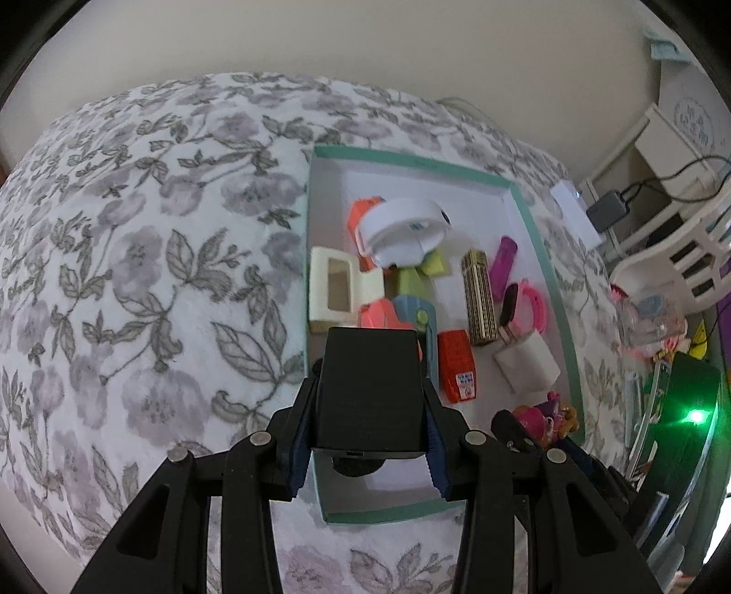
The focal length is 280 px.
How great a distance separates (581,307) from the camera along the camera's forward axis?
271 millimetres

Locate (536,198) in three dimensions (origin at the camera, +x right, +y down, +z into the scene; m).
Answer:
(0.247, -0.167, 0.323)

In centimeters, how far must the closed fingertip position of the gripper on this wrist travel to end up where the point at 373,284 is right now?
7.6

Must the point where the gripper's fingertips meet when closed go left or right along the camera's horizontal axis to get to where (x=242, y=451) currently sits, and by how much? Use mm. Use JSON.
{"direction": "left", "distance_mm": 36}

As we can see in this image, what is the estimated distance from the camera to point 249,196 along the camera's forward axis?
0.224 m

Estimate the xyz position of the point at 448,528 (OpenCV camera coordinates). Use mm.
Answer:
(64, 164, 161)

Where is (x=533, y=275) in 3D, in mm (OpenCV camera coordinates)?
(178, -41, 256)

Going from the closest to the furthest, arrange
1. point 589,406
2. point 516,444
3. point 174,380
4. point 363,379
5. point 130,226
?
point 363,379
point 516,444
point 174,380
point 130,226
point 589,406

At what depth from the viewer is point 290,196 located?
0.233m

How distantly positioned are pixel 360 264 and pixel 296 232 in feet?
0.209

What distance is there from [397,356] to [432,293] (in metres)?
0.127

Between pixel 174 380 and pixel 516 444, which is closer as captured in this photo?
pixel 516 444

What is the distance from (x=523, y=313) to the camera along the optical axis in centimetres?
23.9

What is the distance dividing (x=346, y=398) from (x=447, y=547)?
175 millimetres

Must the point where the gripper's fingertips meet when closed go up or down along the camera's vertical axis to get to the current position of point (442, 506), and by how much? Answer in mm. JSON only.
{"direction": "down", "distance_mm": 89}

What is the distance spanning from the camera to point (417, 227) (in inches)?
7.68

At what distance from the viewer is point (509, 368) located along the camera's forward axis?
0.654 feet

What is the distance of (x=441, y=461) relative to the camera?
75mm

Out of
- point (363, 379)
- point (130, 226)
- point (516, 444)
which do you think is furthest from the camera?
point (130, 226)

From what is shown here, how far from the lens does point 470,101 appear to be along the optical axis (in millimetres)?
366

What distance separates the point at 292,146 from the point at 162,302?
0.205m

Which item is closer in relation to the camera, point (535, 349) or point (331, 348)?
point (331, 348)

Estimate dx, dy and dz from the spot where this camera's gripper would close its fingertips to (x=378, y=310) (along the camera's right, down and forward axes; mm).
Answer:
(9, -37, 37)

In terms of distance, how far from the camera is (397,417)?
9.4cm

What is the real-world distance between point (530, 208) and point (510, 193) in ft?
0.186

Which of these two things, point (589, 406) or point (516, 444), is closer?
point (516, 444)

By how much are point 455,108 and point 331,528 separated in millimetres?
594
